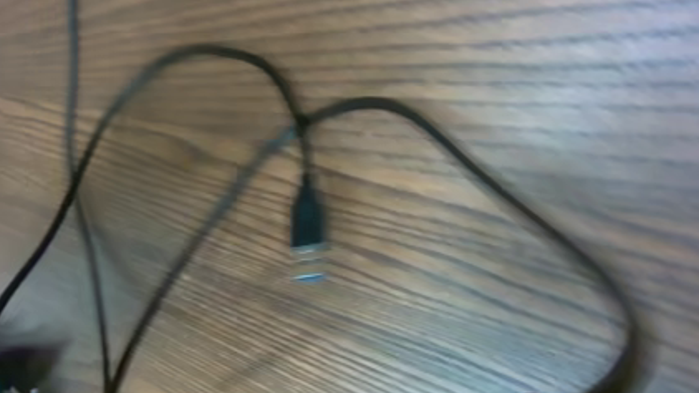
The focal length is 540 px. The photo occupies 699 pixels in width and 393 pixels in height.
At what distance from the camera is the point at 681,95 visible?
190 mm

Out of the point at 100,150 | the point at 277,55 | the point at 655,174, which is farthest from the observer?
the point at 100,150

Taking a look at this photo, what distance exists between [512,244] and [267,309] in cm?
12.7

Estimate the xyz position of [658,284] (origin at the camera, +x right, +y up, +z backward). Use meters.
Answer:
(0.105, -0.031, -0.197)

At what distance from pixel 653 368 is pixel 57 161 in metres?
0.349

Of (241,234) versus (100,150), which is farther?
(100,150)

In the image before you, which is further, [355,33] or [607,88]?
[355,33]

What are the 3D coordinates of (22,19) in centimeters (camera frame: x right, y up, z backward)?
(-22.5, 12.2, -34.9)

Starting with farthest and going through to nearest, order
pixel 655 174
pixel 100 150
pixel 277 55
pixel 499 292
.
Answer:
pixel 100 150, pixel 277 55, pixel 499 292, pixel 655 174

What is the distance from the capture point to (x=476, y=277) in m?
0.225

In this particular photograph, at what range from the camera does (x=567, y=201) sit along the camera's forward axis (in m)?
0.208

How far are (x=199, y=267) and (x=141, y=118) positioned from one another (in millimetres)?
94

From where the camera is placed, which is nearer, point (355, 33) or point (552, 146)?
point (552, 146)

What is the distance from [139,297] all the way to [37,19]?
0.199 meters

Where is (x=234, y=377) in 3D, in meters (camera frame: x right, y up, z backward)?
(-0.065, -0.101, -0.291)

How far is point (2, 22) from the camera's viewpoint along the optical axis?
360 millimetres

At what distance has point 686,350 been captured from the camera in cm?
19.5

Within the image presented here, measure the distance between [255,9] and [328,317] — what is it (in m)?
0.154

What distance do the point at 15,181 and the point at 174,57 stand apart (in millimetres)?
183

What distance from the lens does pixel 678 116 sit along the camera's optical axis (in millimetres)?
191

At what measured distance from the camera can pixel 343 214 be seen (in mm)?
250

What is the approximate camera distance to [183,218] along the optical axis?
0.972 ft

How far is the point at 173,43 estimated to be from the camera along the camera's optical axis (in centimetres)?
28.8
